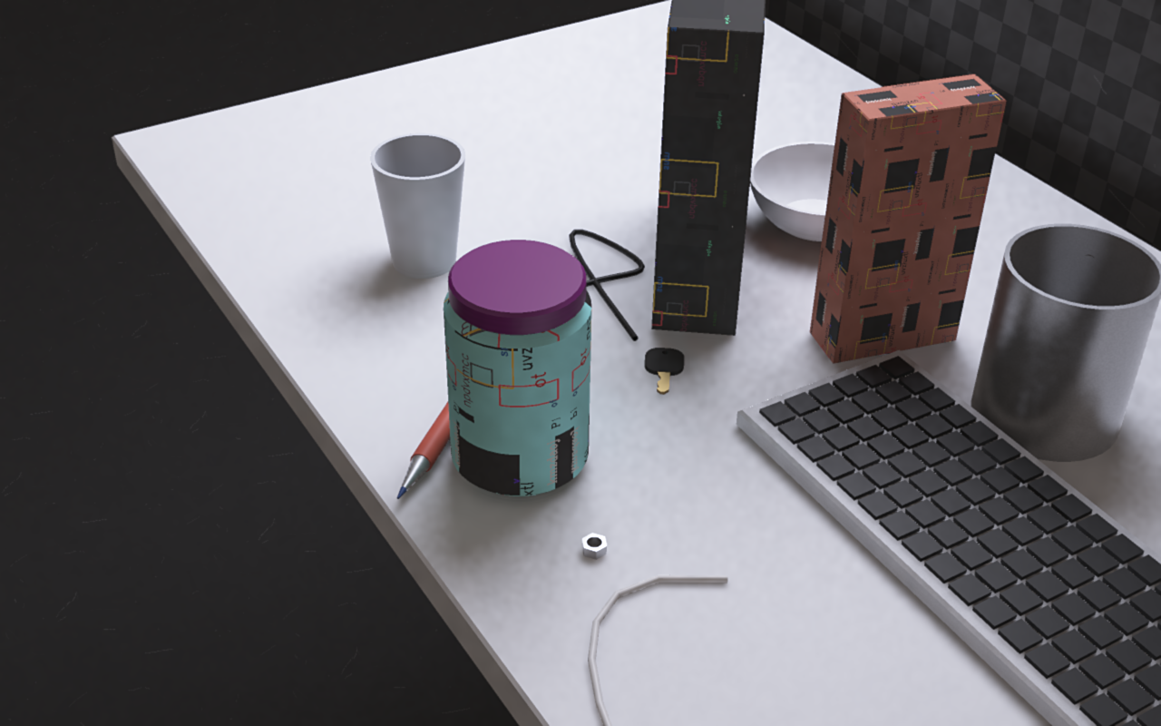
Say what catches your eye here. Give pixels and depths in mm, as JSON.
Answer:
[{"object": "box", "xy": [706, 161], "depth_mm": 907}, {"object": "key", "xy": [664, 366], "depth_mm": 951}]

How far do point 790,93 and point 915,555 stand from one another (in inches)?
23.13

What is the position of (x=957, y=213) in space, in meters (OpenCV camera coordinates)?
(0.238, -0.094, 0.916)

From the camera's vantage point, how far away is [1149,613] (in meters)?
0.763

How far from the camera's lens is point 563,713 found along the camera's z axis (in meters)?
0.727

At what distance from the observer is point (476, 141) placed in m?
1.198

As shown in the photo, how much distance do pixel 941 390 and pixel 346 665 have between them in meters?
0.971

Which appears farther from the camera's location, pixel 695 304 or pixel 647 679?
pixel 695 304

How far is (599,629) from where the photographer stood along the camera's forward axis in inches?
30.26

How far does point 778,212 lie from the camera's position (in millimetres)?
1051

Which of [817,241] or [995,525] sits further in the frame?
[817,241]

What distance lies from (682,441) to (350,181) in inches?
15.57

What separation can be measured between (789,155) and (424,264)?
0.986 feet

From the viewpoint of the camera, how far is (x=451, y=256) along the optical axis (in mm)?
1036

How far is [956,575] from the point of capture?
0.785 metres

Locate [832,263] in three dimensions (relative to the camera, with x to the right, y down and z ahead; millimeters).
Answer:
(162, -64, 935)

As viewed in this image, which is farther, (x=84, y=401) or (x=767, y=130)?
(x=84, y=401)

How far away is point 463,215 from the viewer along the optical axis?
110.4 centimetres
